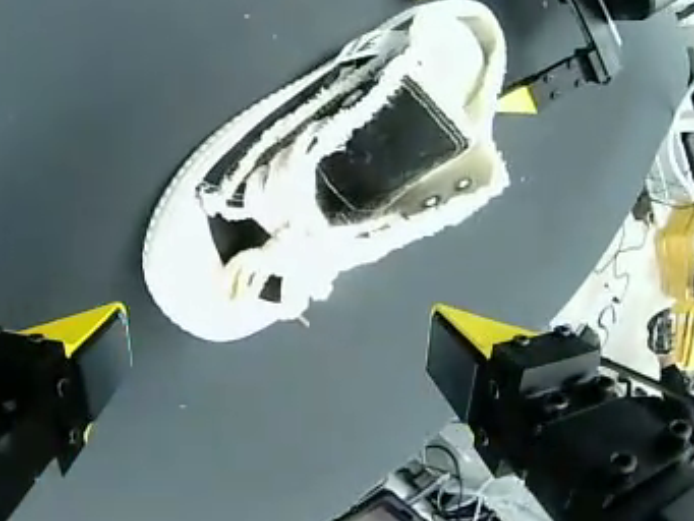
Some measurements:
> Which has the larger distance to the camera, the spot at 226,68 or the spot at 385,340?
The spot at 385,340.
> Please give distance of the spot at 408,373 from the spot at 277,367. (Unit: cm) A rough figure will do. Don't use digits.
Ten centimetres.
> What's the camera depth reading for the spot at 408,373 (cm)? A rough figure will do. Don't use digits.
Thirty-three centimetres.
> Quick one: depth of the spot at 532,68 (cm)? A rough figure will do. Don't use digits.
Thirty-one centimetres.
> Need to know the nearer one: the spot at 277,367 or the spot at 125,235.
The spot at 125,235.
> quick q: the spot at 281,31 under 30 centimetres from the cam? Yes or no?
Yes.
